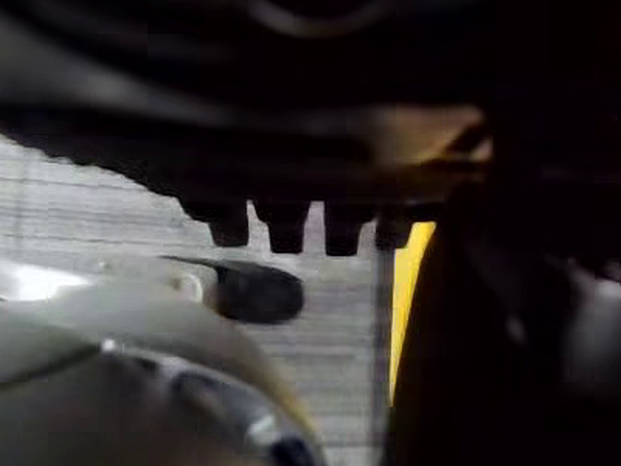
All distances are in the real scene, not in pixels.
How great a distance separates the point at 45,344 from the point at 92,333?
18 mm

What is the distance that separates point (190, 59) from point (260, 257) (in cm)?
53.9

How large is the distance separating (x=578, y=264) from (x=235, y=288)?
0.54 m

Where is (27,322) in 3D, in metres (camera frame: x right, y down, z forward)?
(-0.054, 0.017, 0.089)

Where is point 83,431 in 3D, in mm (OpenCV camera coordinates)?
(-32, 28, 64)

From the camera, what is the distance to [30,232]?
0.52 meters

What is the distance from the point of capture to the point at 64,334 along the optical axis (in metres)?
0.09

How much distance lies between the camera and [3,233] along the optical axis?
0.52 meters

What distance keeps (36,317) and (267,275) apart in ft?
1.56

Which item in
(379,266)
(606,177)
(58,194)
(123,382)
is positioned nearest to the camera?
(606,177)

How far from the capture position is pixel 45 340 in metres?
0.08

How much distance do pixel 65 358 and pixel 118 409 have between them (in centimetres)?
1.4

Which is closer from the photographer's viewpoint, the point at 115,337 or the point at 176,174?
the point at 176,174

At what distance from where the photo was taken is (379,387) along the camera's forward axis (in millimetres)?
598

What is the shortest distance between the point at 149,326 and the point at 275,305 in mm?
474

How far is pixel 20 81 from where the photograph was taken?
53mm

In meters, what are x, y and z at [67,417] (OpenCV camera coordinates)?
(-0.034, 0.026, 0.064)

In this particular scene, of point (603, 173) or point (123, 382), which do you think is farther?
point (123, 382)

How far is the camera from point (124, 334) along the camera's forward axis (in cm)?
10.0

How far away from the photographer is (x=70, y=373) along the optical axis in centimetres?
7.5

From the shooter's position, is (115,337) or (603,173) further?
(115,337)

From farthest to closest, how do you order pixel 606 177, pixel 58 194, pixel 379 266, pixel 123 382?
1. pixel 379 266
2. pixel 58 194
3. pixel 123 382
4. pixel 606 177

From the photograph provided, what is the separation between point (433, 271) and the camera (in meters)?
0.06
